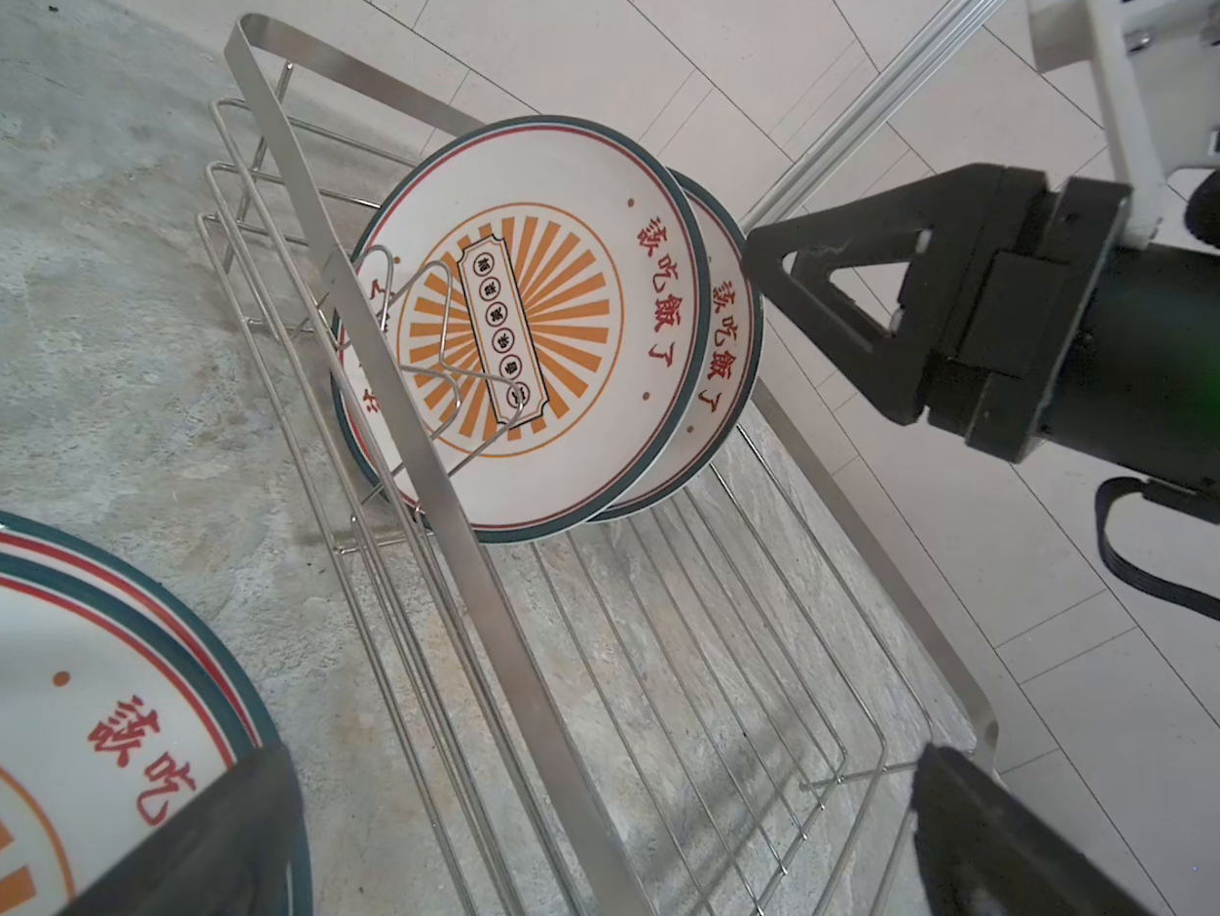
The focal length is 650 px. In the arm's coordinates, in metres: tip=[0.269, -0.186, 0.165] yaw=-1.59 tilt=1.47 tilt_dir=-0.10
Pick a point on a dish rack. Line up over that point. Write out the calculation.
Dish rack: pixel (721, 691)
Where the gripper would land: below the image
Error right in the image ≈ 0.224 m
Error up in the image ≈ 0.186 m
Image right, in the arm's axes = (cos(yaw), sin(yaw)) = (cos(-1.59), sin(-1.59)) = (-0.019, -1.000)
Image up, in the arm's axes = (-sin(yaw), cos(yaw)) = (1.000, -0.019)
Move = error right * image right + error up * image up = 0.224 * (-0.019, -1.000) + 0.186 * (1.000, -0.019) = (0.182, -0.228) m
New position = tip + move = (0.269, -0.186) + (0.182, -0.228) = (0.451, -0.414) m
Distance to move = sqrt(0.182^2 + (-0.228)^2) = 0.292 m
Already lined up (within 0.02 m)? 0.292 >= 0.02, so no
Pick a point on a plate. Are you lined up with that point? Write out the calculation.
Plate: pixel (539, 219)
Where the gripper would land: below the image
Error right in the image ≈ -0.015 m
Error up in the image ≈ 0.245 m
Image right, in the arm's axes = (cos(yaw), sin(yaw)) = (cos(-1.59), sin(-1.59)) = (-0.019, -1.000)
Image up, in the arm's axes = (-sin(yaw), cos(yaw)) = (1.000, -0.019)
Move = error right * image right + error up * image up = -0.015 * (-0.019, -1.000) + 0.245 * (1.000, -0.019) = (0.245, 0.010) m
New position = tip + move = (0.269, -0.186) + (0.245, 0.010) = (0.514, -0.176) m
Distance to move = sqrt(0.245^2 + 0.010^2) = 0.245 m
Lined up (within 0.02 m)? 0.245 >= 0.02, so no
